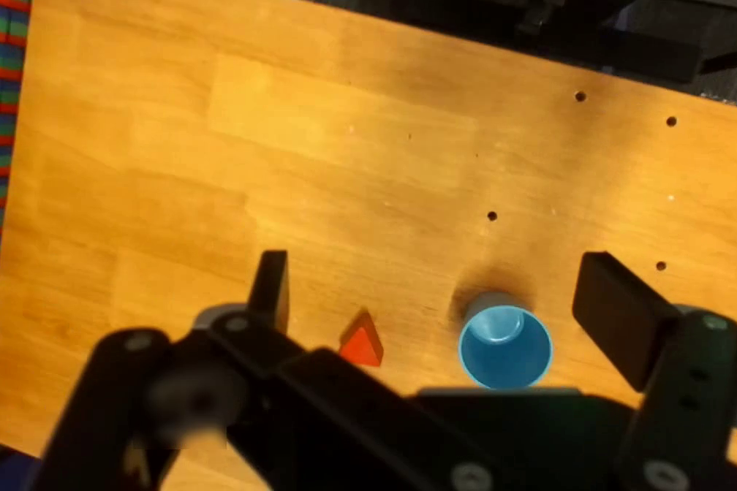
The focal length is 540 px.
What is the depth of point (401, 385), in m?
0.572
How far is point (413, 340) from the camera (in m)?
0.562
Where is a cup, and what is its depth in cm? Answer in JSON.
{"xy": [505, 348], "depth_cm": 52.5}
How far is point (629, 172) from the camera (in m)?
0.493
